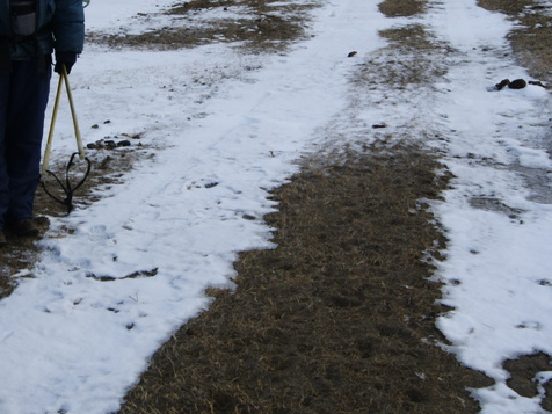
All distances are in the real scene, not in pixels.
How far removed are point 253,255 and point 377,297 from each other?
0.77m

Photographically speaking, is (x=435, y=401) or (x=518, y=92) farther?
(x=518, y=92)

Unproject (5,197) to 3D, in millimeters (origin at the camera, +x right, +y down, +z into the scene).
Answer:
(-1591, -51, 4385)

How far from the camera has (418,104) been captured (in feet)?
26.5

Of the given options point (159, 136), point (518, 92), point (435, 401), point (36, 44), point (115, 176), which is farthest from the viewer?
point (518, 92)

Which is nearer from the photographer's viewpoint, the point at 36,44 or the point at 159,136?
the point at 36,44

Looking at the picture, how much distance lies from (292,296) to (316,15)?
10455mm

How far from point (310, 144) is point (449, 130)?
1386 mm

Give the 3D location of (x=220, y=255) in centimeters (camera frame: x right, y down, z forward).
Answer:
(-33, 27, 448)

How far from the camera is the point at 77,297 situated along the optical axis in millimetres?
3913

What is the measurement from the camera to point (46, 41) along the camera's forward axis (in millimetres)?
4271

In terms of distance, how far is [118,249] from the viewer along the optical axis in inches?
176

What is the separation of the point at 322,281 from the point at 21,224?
6.00 ft

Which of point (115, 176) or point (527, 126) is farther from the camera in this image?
point (527, 126)

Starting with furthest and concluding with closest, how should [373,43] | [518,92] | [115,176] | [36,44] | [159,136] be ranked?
1. [373,43]
2. [518,92]
3. [159,136]
4. [115,176]
5. [36,44]

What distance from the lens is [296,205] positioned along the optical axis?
5.27 metres

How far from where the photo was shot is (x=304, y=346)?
11.9 feet

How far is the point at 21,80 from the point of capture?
4252mm

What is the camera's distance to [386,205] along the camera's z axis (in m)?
5.36

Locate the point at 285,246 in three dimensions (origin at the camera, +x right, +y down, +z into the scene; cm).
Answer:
(4, 22, 464)

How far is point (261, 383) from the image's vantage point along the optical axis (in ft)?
10.9

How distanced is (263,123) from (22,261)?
3.41 meters

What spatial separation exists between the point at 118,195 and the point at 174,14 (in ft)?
29.5
